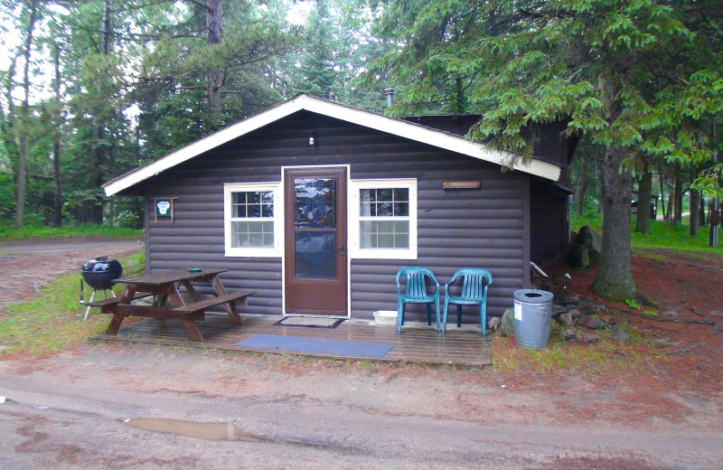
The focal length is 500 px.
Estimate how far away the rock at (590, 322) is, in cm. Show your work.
Edge pixels: (579, 319), (606, 326)
Physical size: about 37.0 cm
Size in pixels = sqrt((606 - 579)^2 + (326 - 319)^2) = 28 px
Distance = focal length * physical size / size in pixels = 500 * 37.0 / 28 = 660.7 cm
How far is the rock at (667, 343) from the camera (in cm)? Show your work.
Edge pixels: (650, 343), (679, 343)
Physical size: about 37.0 cm
Size in pixels = 679 - 650 = 29 px
Distance = focal length * physical size / size in pixels = 500 * 37.0 / 29 = 637.9 cm
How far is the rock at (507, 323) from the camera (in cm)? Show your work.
Edge pixels: (507, 308), (507, 336)
Physical size: about 36.6 cm
Size in pixels = 336 - 308 = 28 px
Distance = focal length * physical size / size in pixels = 500 * 36.6 / 28 = 653.6 cm
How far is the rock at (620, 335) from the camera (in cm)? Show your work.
Edge pixels: (609, 332), (631, 339)
Physical size: about 28.5 cm
Size in pixels = sqrt((631 - 609)^2 + (339 - 332)^2) = 23 px
Distance = focal length * physical size / size in pixels = 500 * 28.5 / 23 = 619.6 cm
